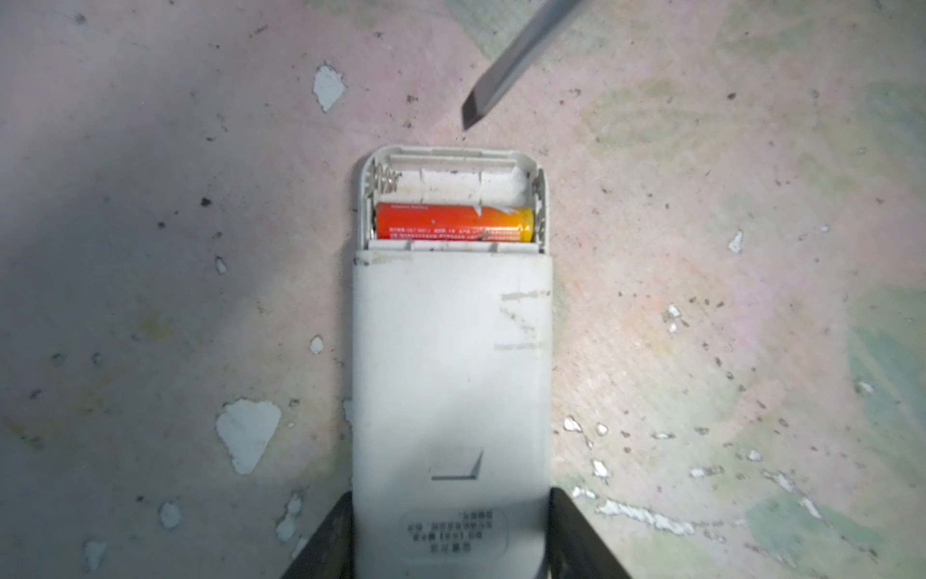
the orange battery span = 0.04 meters
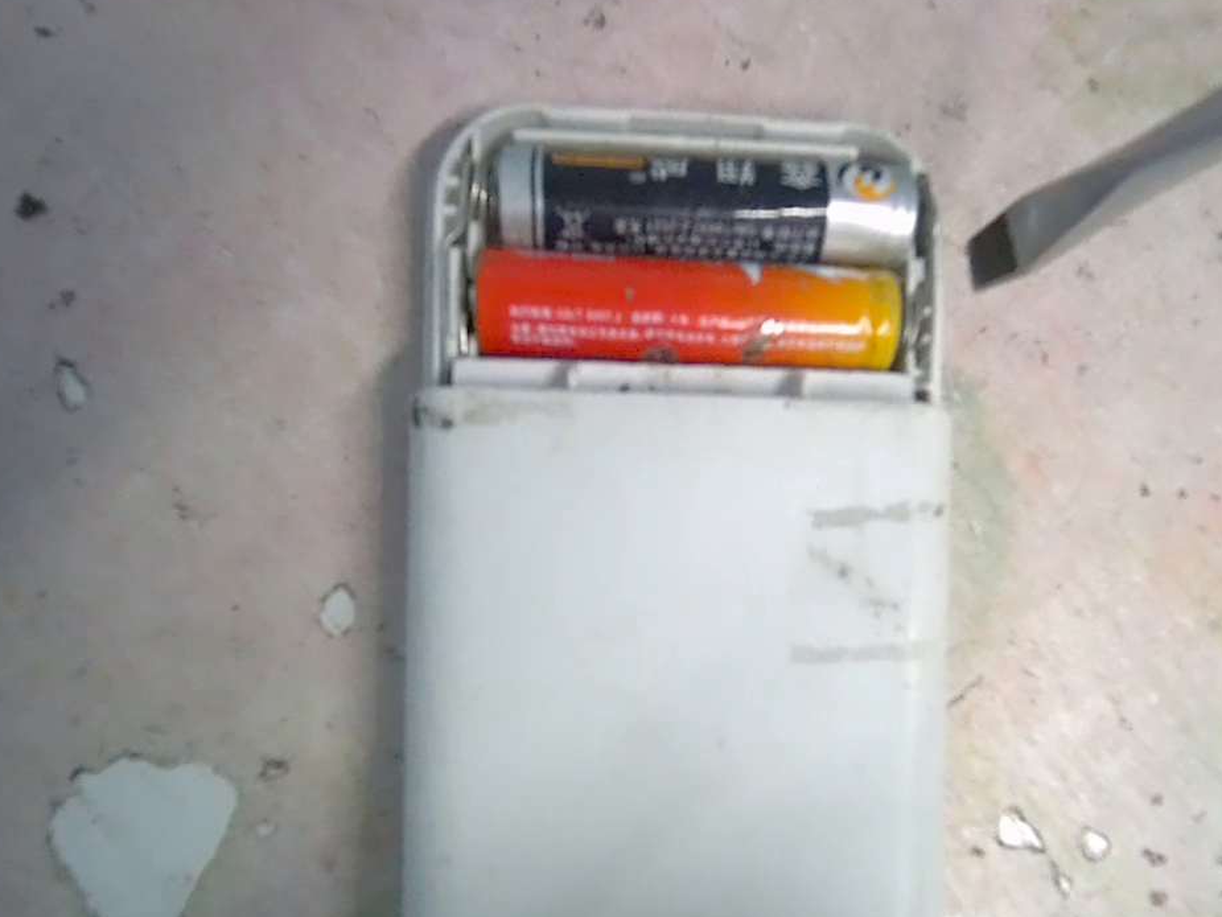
the black battery at <702, 200> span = 0.05 meters
